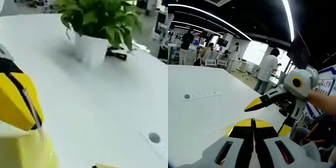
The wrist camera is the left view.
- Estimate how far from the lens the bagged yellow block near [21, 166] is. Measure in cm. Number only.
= 11.4
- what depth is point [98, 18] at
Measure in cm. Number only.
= 62.6
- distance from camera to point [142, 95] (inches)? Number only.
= 24.8
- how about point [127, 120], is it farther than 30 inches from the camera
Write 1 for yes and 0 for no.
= 0
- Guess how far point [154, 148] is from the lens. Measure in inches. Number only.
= 16.3
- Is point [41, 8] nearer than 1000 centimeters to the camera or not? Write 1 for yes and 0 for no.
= 1
